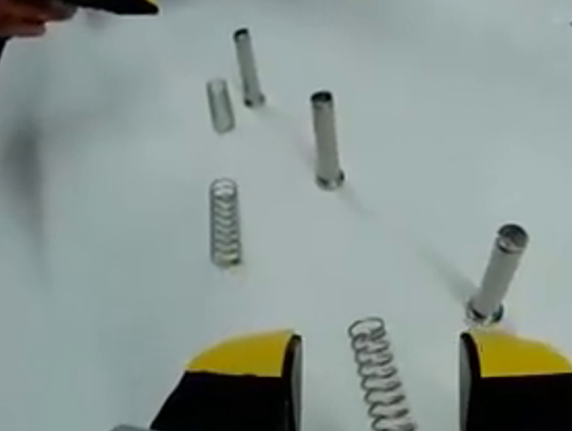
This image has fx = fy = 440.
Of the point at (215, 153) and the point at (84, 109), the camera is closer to the point at (215, 153).
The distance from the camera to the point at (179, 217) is 25.0 cm.
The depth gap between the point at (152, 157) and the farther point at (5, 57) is 20.3 cm.
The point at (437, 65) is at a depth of 32.5 cm.
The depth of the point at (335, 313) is 19.5 cm.
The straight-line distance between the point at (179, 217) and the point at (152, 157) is 6.5 cm.
